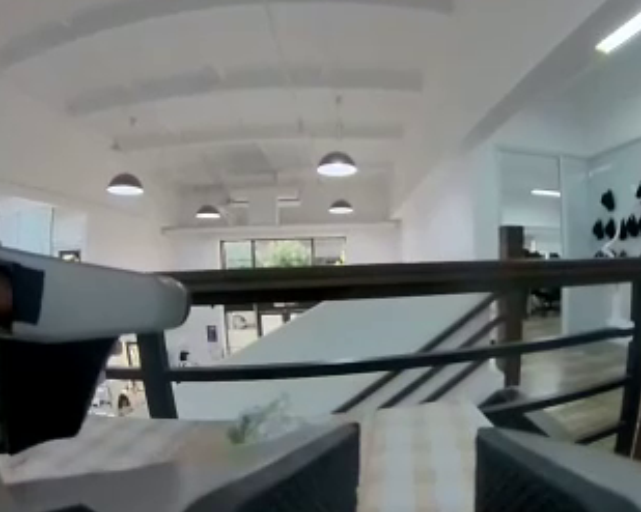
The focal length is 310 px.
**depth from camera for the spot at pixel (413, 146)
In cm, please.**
455.0

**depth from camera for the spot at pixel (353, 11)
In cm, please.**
293.4

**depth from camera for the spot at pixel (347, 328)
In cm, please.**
223.2

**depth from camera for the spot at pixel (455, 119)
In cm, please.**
276.4

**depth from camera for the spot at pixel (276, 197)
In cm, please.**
683.9

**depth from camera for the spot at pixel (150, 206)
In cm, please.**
726.1

